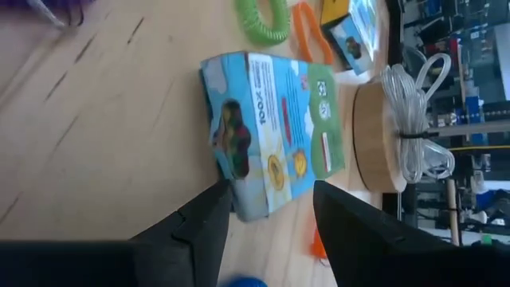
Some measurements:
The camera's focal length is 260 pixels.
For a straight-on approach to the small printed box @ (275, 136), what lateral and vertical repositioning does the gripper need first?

0.0 cm left; 1.7 cm up

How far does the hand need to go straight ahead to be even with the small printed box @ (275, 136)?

1.7 cm

